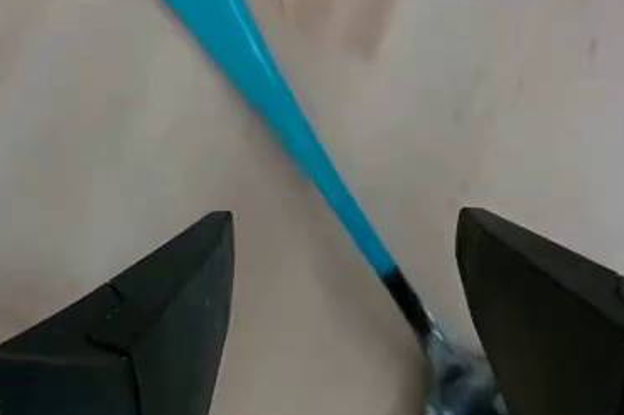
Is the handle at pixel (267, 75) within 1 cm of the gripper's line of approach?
No
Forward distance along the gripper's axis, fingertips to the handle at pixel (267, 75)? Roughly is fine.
The handle at pixel (267, 75) is 0.05 m ahead.
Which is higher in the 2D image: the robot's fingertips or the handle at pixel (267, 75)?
The handle at pixel (267, 75) is higher in the 2D image.
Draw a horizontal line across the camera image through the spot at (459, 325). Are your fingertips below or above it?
In the camera image, the fingertips are above the spot at (459, 325).
